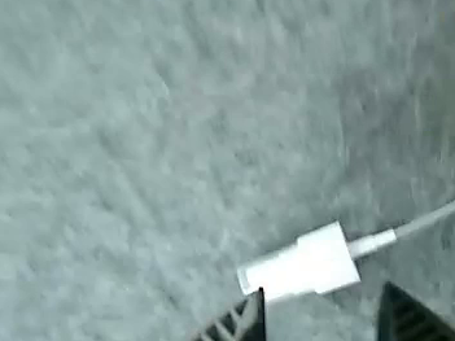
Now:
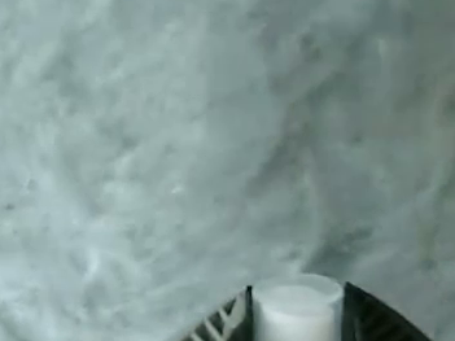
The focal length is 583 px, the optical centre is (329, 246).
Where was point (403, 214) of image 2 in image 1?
[432, 209]
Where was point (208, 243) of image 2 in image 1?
[297, 229]
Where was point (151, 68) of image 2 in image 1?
[269, 114]
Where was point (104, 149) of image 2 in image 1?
[234, 166]
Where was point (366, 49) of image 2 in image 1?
[405, 102]
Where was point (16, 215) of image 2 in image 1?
[172, 210]
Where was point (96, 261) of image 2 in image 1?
[221, 241]
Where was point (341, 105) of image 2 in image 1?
[389, 137]
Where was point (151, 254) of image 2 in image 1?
[258, 237]
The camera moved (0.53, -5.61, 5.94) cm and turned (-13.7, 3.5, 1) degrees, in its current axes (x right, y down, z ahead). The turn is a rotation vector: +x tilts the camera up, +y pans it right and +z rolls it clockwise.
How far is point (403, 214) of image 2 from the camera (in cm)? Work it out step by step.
Match in image 1: (432, 209)
Lens distortion: small
With the camera's turn undone = (432, 209) rotated by (13.7, -3.5, -1) degrees = (397, 63)
Parallax in y = 63 − 214 = -151 px
Pixels from centre = 63 − 246 = -183 px
Depth = (focal length × move down − pixels from centre × move ahead) / parallax = (583 × (-5.61) − (-183) × 5.94) / (-151) = (-3270.63 − (-1087.02)) / (-151) = -2183.61 / (-151) = 14.5 cm
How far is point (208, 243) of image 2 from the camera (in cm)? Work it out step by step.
Match in image 1: (297, 229)
Lens distortion: small
With the camera's turn undone = (297, 229) rotated by (13.7, -3.5, -1) degrees = (258, 86)
Parallax in y = 86 − 243 = -157 px
Pixels from centre = 86 − 246 = -160 px
Depth = (focal length × move down − pixels from centre × move ahead) / parallax = (583 × (-5.61) − (-160) × 5.94) / (-157) = (-3270.63 − (-950.4)) / (-157) = -2320.23 / (-157) = 14.8 cm
